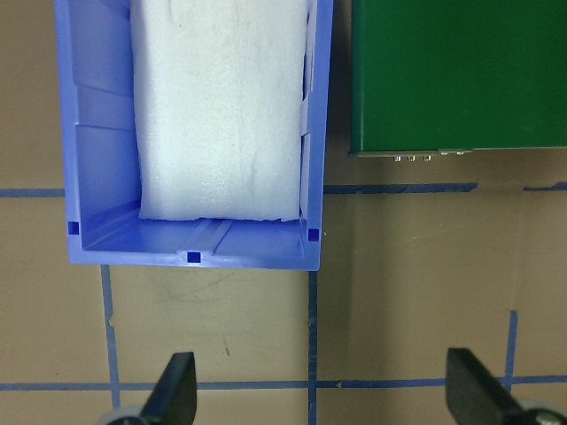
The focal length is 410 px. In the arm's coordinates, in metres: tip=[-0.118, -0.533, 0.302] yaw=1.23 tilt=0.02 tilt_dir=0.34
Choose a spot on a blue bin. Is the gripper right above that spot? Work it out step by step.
Blue bin: at (107, 232)
Where the gripper would land: (300, 257)
Error right in the picture ≈ -0.170 m
Error up in the picture ≈ 0.017 m
Picture right, in the arm's axes = (cos(yaw), sin(yaw)) = (cos(1.23), sin(1.23)) = (0.334, 0.942)
Picture up, in the arm's axes = (-sin(yaw), cos(yaw)) = (-0.942, 0.334)
Move = error right × picture right + error up × picture up = -0.170 × (0.334, 0.942) + 0.017 × (-0.942, 0.334) = (-0.073, -0.154) m
New position = tip + move = (-0.118, -0.533) + (-0.073, -0.154) = (-0.191, -0.687) m
Length of the move = √((-0.073)² + (-0.154)²) = 0.170 m
Lined up (within 0.02 m)? 0.170 ≥ 0.02, so no
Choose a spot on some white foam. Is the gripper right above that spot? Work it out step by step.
White foam: at (219, 62)
Where the gripper would land: (300, 257)
Error right in the picture ≈ -0.074 m
Error up in the picture ≈ 0.175 m
Picture right, in the arm's axes = (cos(yaw), sin(yaw)) = (cos(1.23), sin(1.23)) = (0.334, 0.942)
Picture up, in the arm's axes = (-sin(yaw), cos(yaw)) = (-0.942, 0.334)
Move = error right × picture right + error up × picture up = -0.074 × (0.334, 0.942) + 0.175 × (-0.942, 0.334) = (-0.190, -0.011) m
New position = tip + move = (-0.118, -0.533) + (-0.190, -0.011) = (-0.308, -0.544) m
Length of the move = √((-0.190)² + (-0.011)²) = 0.190 m
Lined up (within 0.02 m)? 0.190 ≥ 0.02, so no
